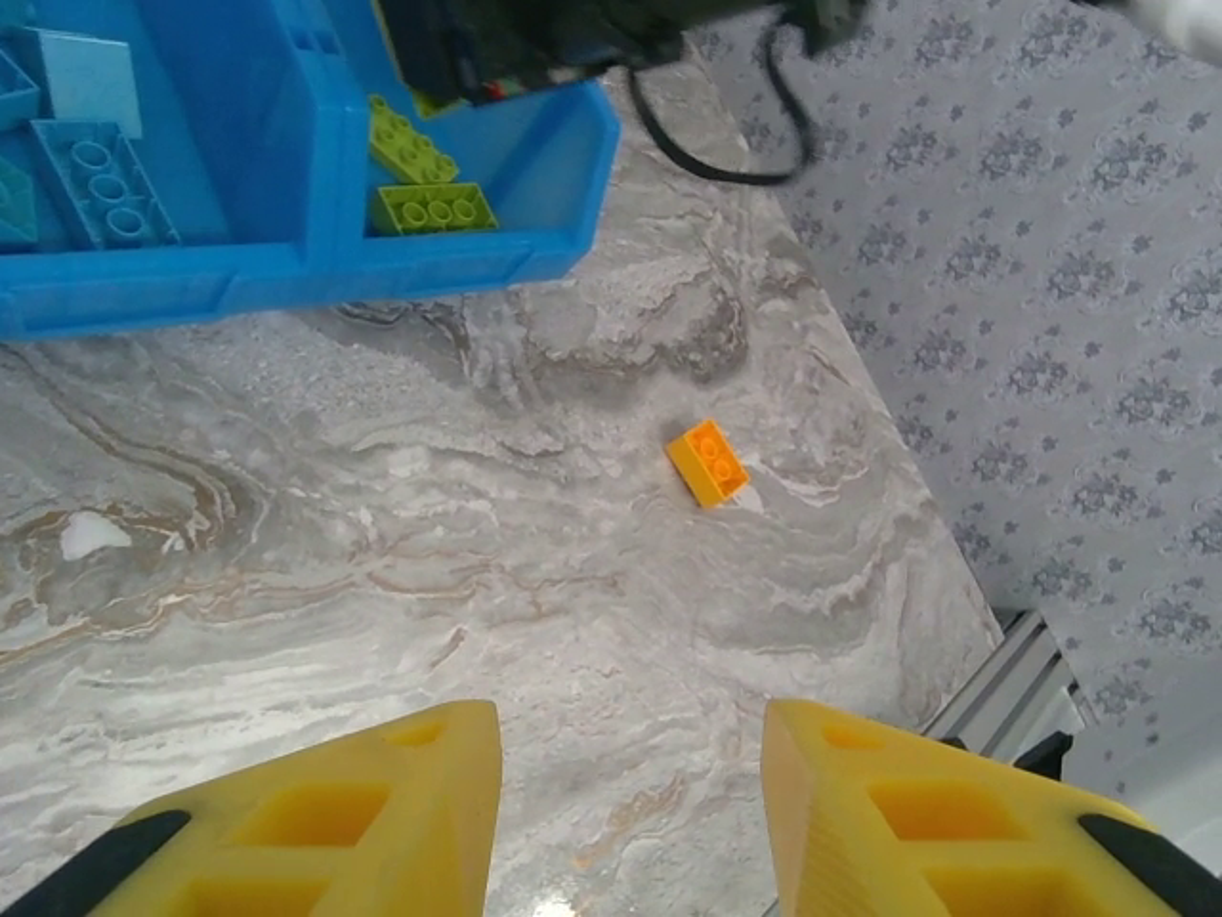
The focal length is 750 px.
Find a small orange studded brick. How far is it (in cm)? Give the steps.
Location: (701, 453)
Opposite edges: (687, 432), (729, 498)
Size in pixels = √((729 − 687)² + (498 − 432)²) = 78 px
True size ≈ 4.9 cm
Distance = focal length × true size ÷ size in pixels = 750 × 4.9 ÷ 78 = 47.1 cm
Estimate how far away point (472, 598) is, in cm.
36.1
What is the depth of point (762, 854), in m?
0.403
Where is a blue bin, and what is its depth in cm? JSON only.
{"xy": [256, 86], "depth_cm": 30.3}
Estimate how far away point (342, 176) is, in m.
0.297
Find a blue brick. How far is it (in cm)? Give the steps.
Location: (96, 180)
Opposite edges: (58, 207), (141, 163)
Size in pixels = √((141 − 58)² + (207 − 163)²) = 94 px
True size ≈ 3.7 cm
Distance = focal length × true size ÷ size in pixels = 750 × 3.7 ÷ 94 = 29.5 cm
